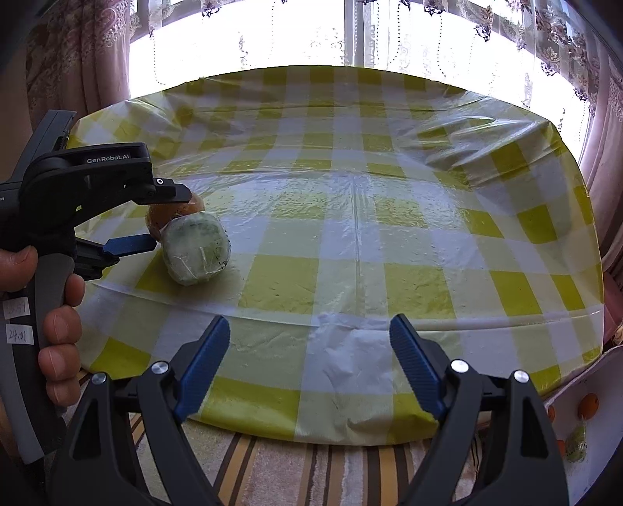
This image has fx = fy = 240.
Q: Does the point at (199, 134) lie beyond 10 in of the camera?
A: Yes
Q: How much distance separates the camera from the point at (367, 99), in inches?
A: It's about 17.7 in away.
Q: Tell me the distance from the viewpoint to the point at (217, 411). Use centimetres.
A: Somewhere near 11.6 cm.
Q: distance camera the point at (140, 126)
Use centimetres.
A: Looks like 38.6 cm.
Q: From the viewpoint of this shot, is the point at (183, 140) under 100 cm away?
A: Yes
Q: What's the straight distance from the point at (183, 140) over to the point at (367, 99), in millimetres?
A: They're about 433 mm apart.
